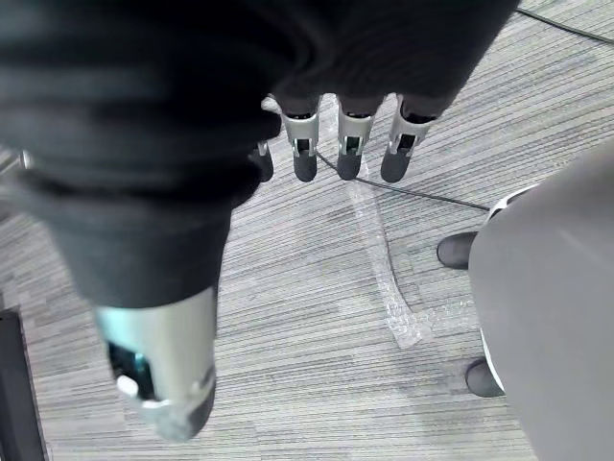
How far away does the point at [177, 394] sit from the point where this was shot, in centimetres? approximately 7.0 cm
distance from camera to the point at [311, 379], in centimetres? approximately 65.0 cm
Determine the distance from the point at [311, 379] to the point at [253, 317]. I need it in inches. approximately 7.6 in
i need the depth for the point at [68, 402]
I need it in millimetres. approximately 954 mm
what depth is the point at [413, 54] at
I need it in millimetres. approximately 68 mm
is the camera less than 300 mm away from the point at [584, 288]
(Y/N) Y
